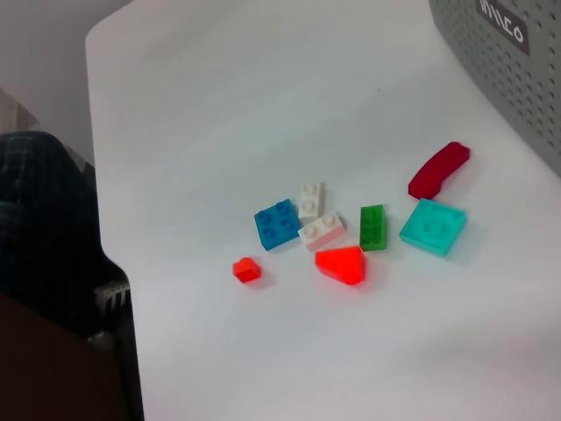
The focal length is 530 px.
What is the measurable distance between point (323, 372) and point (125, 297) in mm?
1043

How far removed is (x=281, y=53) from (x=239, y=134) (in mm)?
101

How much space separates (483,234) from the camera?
341 mm

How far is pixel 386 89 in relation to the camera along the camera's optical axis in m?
0.442

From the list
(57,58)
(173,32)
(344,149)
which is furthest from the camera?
(57,58)

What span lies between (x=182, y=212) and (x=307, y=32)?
217 mm

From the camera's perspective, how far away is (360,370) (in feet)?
1.078

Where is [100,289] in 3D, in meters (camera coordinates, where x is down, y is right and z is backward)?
(0.185, -0.444, -1.278)

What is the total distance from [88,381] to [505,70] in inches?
41.53

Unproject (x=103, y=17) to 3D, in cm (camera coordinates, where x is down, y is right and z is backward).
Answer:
(-27.2, -25.4, -74.8)

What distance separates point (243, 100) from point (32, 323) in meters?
0.805

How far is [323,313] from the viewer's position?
1.179ft

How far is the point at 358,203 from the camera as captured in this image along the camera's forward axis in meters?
0.394

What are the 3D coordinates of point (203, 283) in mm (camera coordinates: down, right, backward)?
(55, -64, -415)

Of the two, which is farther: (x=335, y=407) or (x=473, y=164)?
(x=473, y=164)

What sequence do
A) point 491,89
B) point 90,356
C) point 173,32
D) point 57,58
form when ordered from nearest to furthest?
point 491,89 < point 173,32 < point 57,58 < point 90,356

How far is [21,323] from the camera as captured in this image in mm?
1047

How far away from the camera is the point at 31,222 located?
3.785 ft

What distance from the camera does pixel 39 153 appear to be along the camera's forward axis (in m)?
1.185

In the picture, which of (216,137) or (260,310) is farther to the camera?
(216,137)

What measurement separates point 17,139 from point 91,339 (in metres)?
0.477

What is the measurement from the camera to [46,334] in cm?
109.3

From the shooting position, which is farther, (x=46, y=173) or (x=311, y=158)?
(x=46, y=173)
